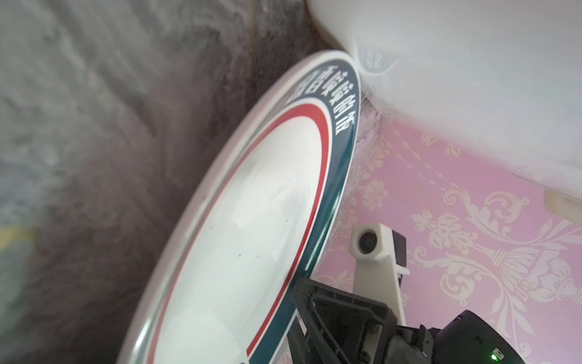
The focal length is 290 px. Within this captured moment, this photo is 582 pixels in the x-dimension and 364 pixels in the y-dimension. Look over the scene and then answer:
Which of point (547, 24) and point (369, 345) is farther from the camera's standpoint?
point (369, 345)

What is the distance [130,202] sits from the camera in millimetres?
65

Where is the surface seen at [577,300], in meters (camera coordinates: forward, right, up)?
(0.446, 0.401, -0.157)

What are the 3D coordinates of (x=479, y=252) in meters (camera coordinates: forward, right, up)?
(0.482, 0.291, -0.104)

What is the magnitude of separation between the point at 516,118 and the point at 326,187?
0.286 ft

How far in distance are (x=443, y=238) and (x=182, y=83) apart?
52.0cm

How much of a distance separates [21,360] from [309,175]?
113 millimetres

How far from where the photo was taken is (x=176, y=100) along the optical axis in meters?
0.066

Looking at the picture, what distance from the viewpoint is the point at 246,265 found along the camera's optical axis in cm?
12.1

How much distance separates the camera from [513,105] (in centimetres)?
9.1

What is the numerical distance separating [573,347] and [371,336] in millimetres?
438

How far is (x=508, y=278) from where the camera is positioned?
0.471 metres

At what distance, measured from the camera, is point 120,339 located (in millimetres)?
83

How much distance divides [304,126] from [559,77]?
0.068 m

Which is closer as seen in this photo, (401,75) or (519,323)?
(401,75)

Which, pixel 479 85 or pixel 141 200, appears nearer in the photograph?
pixel 141 200

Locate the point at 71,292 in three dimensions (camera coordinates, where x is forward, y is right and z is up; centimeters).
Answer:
(6.0, -4.9, -2.3)

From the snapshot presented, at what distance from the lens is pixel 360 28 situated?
94 mm

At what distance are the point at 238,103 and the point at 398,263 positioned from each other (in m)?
0.230

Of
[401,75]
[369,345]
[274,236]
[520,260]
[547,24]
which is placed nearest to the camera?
[547,24]

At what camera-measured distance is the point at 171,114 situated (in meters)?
0.066

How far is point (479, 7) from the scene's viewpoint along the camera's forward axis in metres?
0.072

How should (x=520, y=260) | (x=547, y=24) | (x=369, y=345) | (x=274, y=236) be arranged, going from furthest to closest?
(x=520, y=260)
(x=369, y=345)
(x=274, y=236)
(x=547, y=24)
